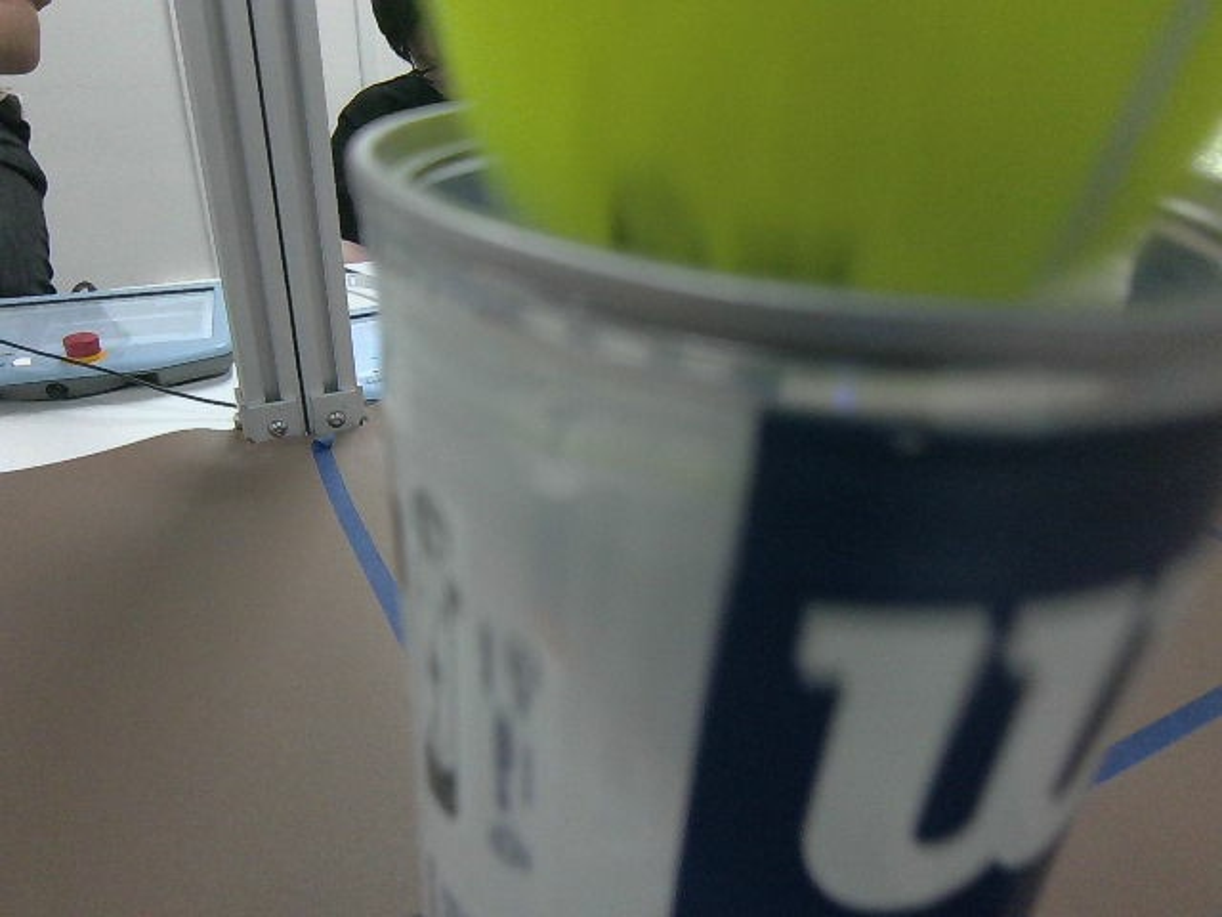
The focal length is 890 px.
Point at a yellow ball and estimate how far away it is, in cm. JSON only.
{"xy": [821, 134], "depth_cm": 14.0}
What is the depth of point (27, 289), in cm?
109.1
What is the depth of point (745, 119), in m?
0.142
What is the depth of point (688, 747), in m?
0.142
